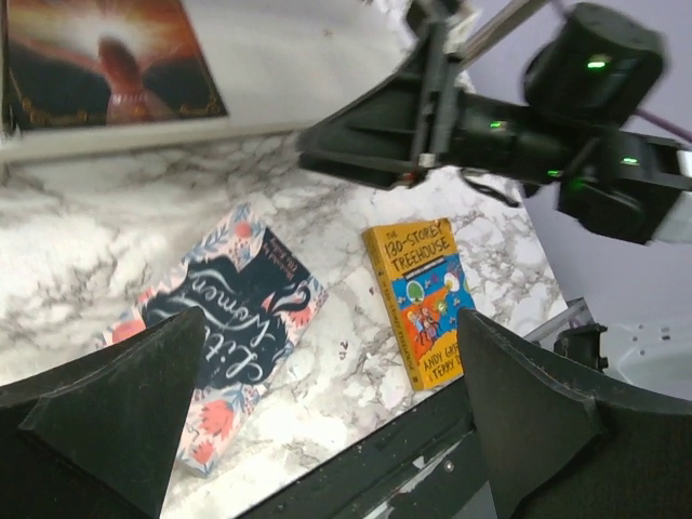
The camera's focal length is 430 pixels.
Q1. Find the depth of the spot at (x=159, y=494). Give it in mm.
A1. roughly 113 millimetres

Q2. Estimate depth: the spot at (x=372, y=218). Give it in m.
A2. roughly 0.538 metres

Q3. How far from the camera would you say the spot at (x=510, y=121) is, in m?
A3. roughly 0.311 metres

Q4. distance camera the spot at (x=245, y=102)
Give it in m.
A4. roughly 0.390 metres

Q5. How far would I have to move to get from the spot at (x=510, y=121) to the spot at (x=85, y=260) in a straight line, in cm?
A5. roughly 34.1 centimetres

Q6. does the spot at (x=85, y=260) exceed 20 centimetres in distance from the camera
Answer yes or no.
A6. yes

